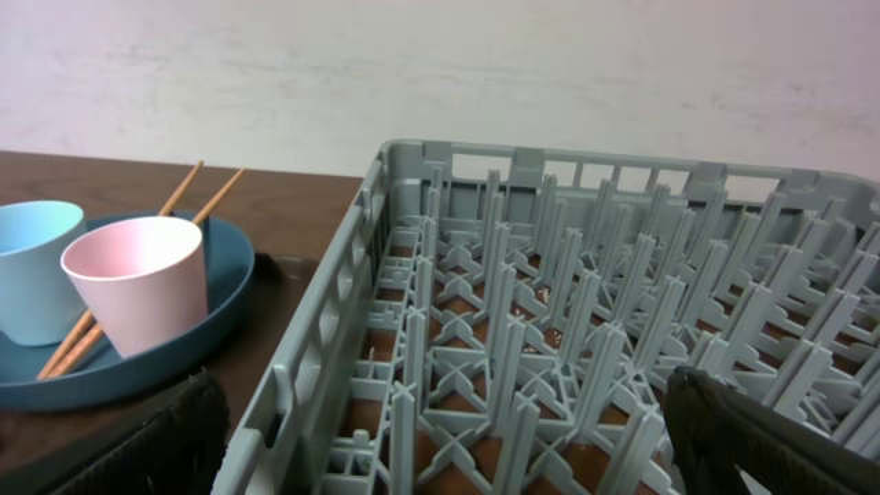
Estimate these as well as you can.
From the end effector fingertips to the light blue cup located at (41, 224) it is 35.9cm.
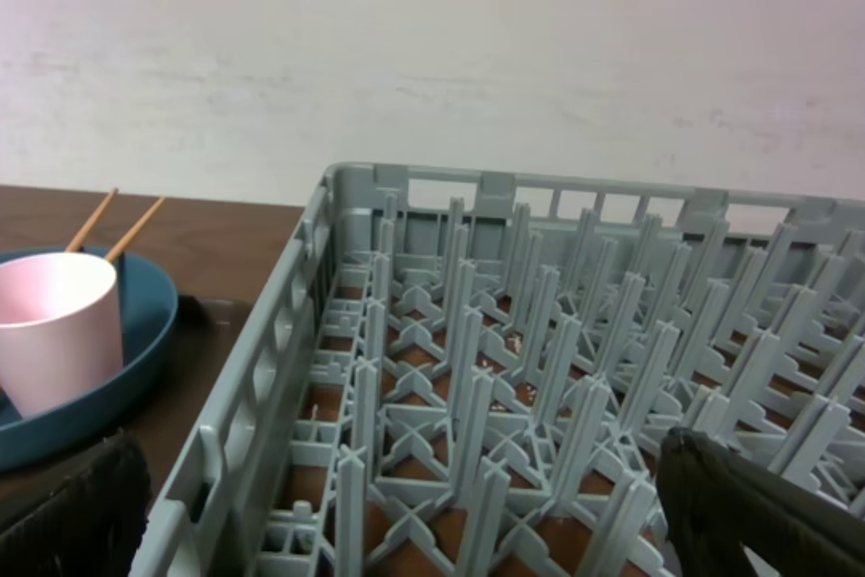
From the end effector fingertips to the dark blue plate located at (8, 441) it is 24.4cm.
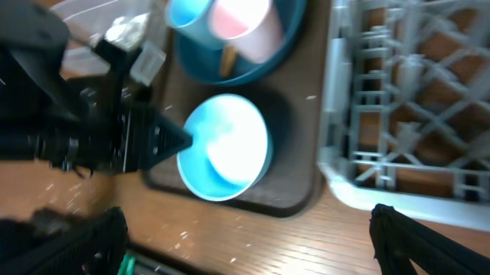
From the end effector fingertips to the dishwasher rack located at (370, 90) it is 23.9cm.
